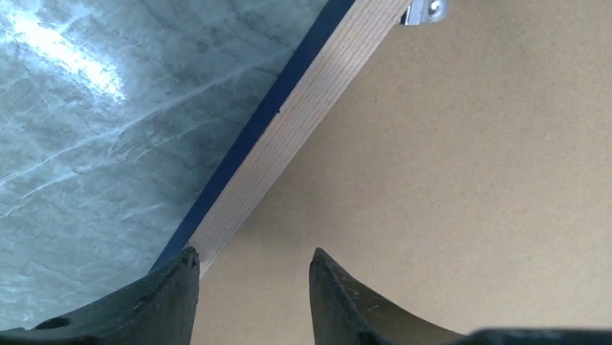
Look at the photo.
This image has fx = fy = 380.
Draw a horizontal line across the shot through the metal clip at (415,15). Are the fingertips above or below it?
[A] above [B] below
[B] below
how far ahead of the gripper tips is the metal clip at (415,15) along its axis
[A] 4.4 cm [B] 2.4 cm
[A] 4.4 cm
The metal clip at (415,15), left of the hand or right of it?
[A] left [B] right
[B] right
